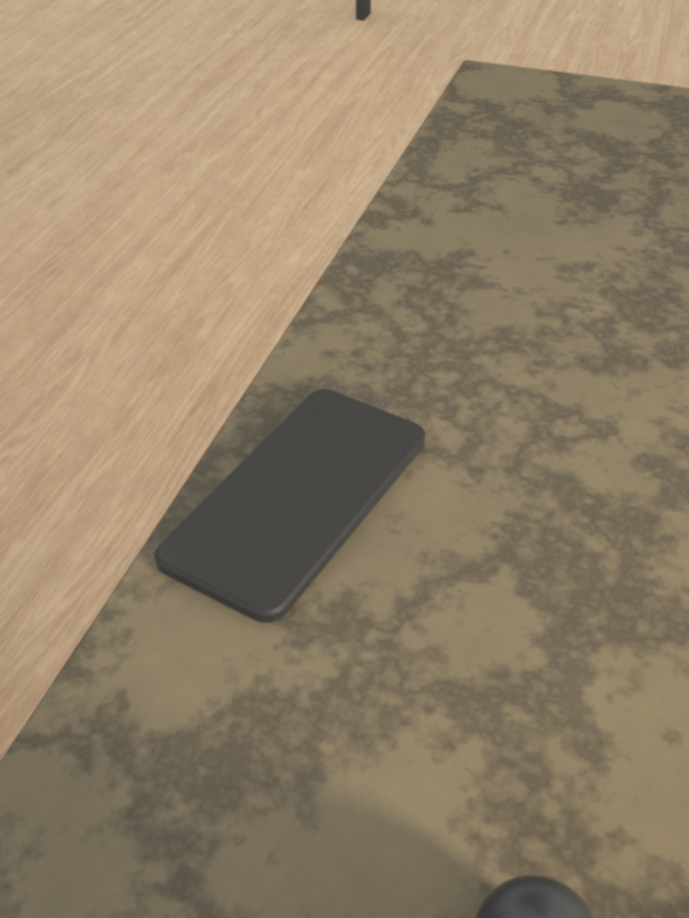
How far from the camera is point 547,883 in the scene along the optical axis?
30.6 centimetres

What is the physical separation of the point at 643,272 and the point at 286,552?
31.8 centimetres

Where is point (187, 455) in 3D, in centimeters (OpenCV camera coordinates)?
(-28.6, -0.6, 181.6)

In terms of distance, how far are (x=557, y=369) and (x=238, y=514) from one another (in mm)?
203

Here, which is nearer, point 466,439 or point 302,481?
point 302,481

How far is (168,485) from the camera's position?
1760 mm

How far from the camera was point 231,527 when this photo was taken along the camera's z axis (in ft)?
1.486

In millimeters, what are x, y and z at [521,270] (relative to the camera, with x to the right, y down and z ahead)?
(110, -118, 622)

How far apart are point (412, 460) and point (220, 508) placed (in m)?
0.099

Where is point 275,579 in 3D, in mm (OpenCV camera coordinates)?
(-30, 52, 430)

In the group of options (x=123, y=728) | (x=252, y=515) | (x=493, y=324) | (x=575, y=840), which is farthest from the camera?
(x=493, y=324)

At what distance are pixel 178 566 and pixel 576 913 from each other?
0.712 ft

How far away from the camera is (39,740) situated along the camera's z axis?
1.258 feet

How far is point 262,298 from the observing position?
2.182m

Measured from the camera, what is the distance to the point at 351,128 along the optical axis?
9.158 feet

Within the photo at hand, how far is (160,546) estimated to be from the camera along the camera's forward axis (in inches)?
17.51

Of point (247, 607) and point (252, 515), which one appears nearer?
point (247, 607)

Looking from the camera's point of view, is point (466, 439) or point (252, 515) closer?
point (252, 515)

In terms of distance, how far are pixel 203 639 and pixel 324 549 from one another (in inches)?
2.62

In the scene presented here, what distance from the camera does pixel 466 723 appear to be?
387 millimetres

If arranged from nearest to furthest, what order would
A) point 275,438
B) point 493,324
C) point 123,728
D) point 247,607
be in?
point 123,728, point 247,607, point 275,438, point 493,324

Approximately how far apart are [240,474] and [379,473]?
67 mm

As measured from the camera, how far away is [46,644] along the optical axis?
1.513 meters
